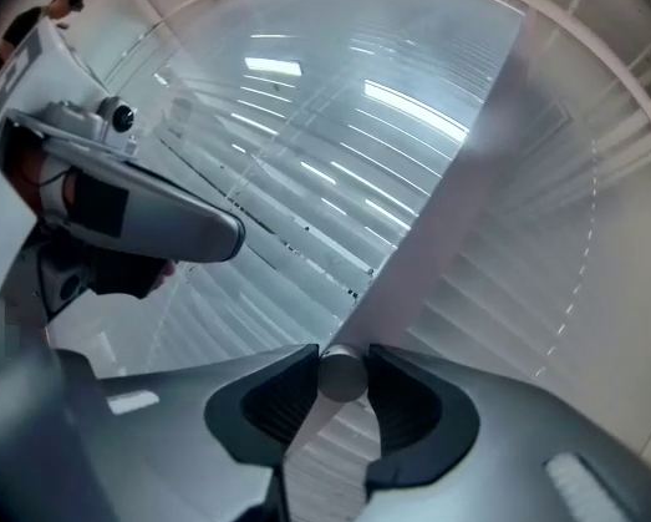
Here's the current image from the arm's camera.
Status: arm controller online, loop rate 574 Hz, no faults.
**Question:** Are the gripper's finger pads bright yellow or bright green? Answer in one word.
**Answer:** Black.

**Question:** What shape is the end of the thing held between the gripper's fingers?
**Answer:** Its end is round.

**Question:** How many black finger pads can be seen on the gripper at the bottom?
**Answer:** There are two black finger pads.

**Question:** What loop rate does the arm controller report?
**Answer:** 574 Hz

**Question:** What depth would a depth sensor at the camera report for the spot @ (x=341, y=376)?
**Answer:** 9.9 cm.

